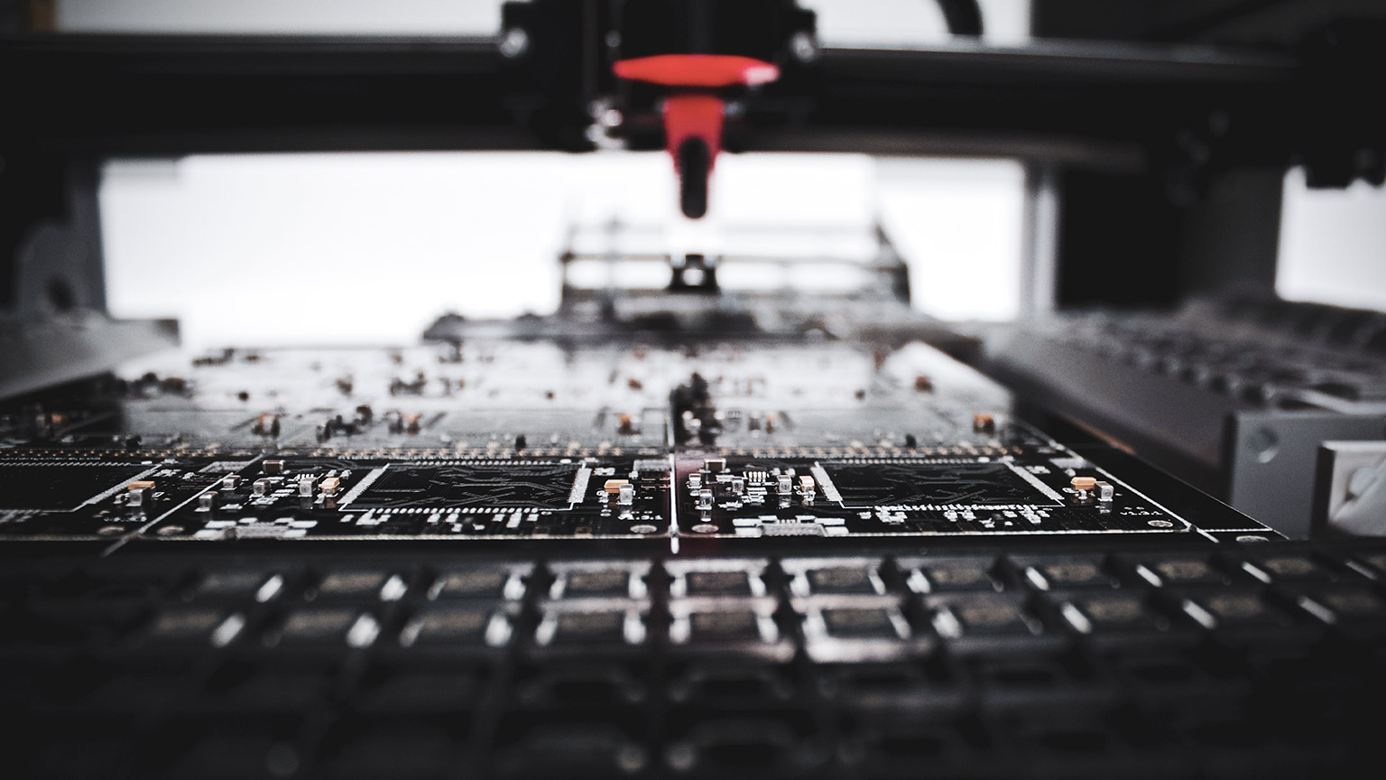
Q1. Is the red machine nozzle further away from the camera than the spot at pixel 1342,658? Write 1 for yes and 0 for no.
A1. 1

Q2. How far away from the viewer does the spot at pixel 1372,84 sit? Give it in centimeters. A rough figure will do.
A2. 20 centimetres

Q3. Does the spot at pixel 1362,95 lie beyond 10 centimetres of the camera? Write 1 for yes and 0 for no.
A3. 1

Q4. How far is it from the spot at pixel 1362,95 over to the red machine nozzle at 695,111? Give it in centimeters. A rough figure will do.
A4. 15 centimetres

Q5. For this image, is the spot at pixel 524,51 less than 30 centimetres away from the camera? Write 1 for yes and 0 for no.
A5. 1

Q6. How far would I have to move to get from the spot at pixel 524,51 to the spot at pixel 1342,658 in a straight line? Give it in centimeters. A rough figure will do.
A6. 14 centimetres

